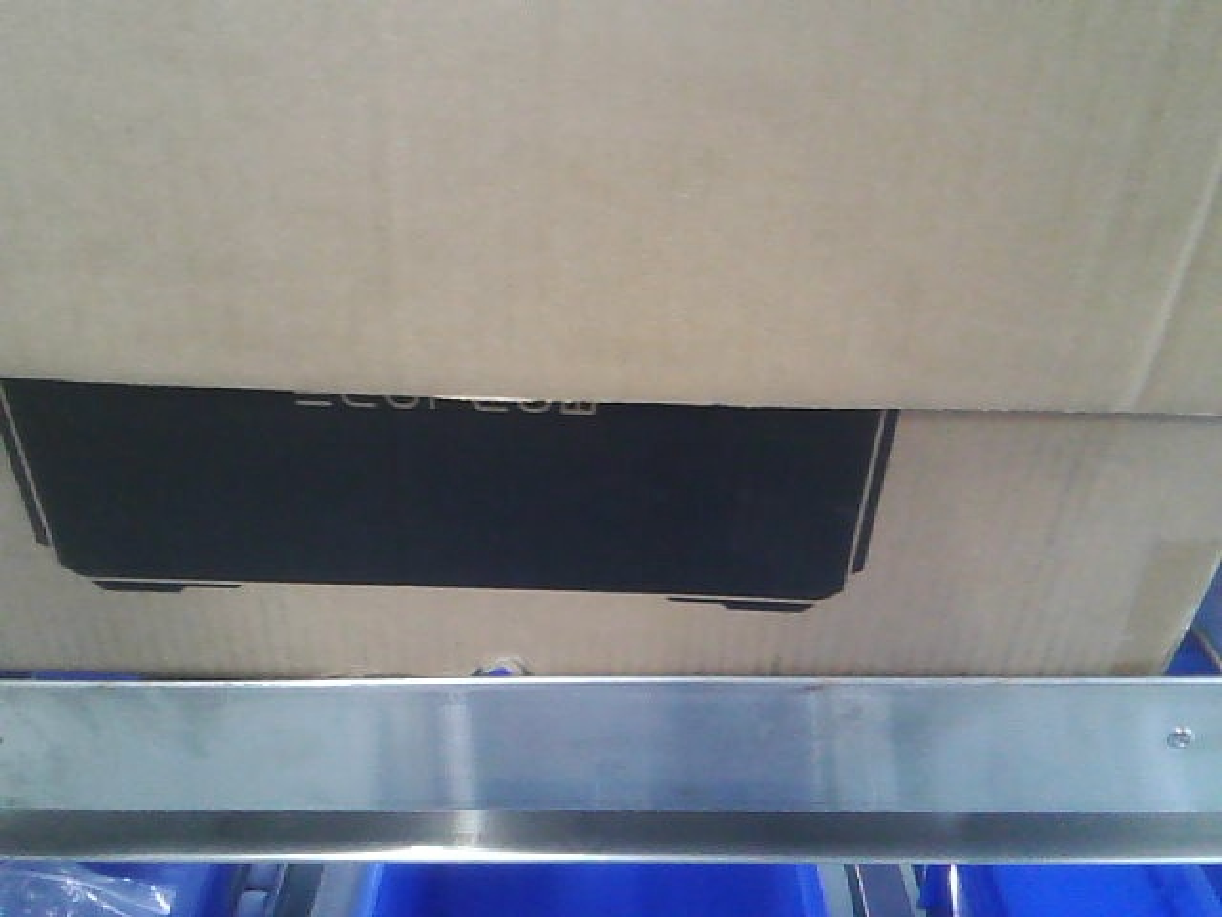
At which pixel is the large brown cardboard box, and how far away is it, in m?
(890, 350), 0.240 m
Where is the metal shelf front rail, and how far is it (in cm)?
(377, 761), 33.0 cm
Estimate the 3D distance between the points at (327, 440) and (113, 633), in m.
0.108
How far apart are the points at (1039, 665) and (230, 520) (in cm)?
26.3
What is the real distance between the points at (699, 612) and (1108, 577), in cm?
12.8
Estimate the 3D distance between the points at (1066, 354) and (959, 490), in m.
0.052
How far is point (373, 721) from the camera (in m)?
0.322
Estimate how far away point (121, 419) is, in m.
0.264
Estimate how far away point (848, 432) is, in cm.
26.6
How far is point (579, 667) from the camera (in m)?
0.314
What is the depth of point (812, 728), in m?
0.322
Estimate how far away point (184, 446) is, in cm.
27.0
